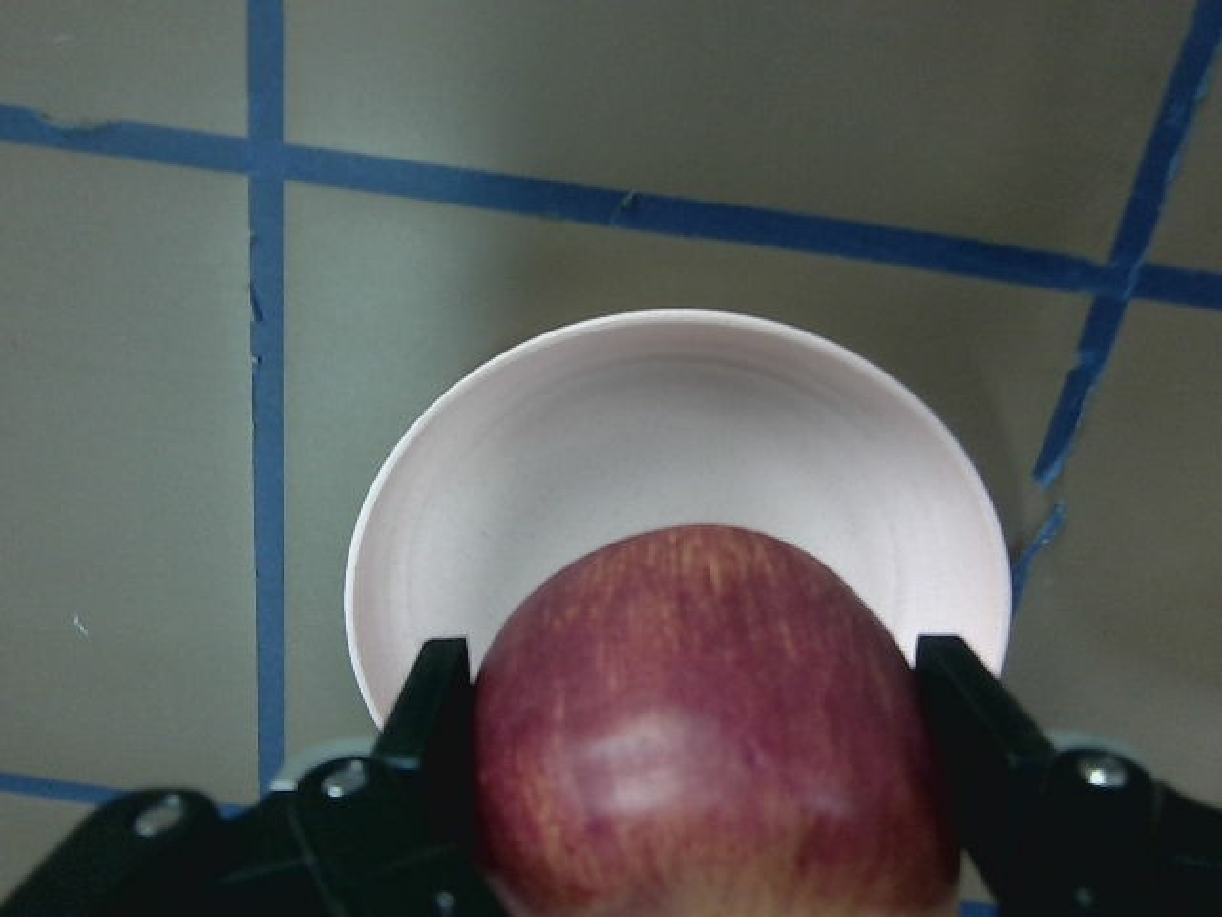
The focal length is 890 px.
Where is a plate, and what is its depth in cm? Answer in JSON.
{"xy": [613, 428], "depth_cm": 26.6}
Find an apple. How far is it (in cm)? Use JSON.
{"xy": [701, 740], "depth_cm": 11.0}
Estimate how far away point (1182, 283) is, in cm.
25.0
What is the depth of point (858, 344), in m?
0.260
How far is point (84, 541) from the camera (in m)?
0.295
